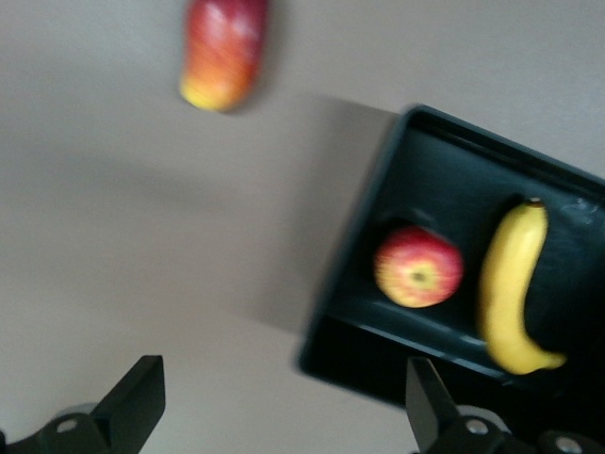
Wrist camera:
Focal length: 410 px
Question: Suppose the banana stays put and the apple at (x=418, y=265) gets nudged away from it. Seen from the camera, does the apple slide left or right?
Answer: left

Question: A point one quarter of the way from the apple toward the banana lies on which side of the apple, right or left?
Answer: right

